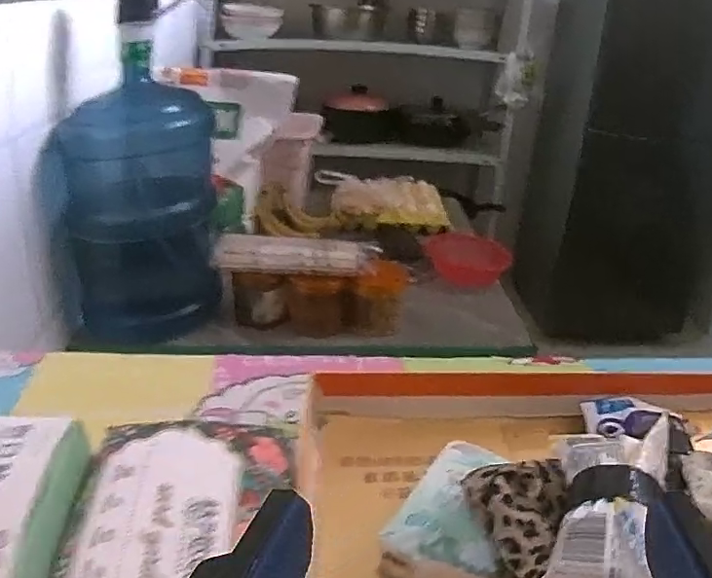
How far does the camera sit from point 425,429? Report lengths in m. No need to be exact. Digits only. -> 0.32
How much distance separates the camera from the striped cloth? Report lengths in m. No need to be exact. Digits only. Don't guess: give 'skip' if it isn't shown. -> skip
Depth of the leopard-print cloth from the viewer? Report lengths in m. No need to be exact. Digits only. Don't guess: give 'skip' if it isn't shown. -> 0.20
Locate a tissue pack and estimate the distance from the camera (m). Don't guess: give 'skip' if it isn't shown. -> 437,534, 0.22 meters
